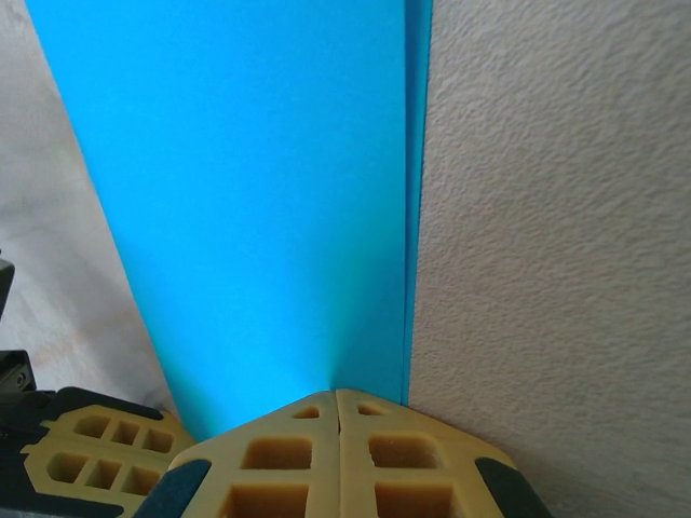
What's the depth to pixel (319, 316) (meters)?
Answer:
The depth is 0.08 meters.
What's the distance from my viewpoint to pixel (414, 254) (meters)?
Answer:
Roughly 0.06 meters.
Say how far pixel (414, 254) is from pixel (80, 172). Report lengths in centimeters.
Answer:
Looks like 12 centimeters.
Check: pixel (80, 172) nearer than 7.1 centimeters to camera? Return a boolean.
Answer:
False
